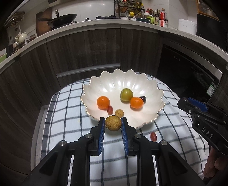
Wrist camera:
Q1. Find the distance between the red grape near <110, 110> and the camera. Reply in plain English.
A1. In camera coordinates, the red grape near <110, 110> has a depth of 28.0cm.

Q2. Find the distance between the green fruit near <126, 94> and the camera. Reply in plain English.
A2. In camera coordinates, the green fruit near <126, 94> has a depth of 29.7cm.

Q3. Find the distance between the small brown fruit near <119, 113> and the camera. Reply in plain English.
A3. In camera coordinates, the small brown fruit near <119, 113> has a depth of 26.5cm.

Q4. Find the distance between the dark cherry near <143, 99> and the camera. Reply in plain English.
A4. In camera coordinates, the dark cherry near <143, 99> has a depth of 30.4cm.

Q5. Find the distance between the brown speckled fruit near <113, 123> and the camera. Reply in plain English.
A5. In camera coordinates, the brown speckled fruit near <113, 123> has a depth of 10.8cm.

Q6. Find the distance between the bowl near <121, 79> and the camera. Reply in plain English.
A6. In camera coordinates, the bowl near <121, 79> has a depth of 38.6cm.

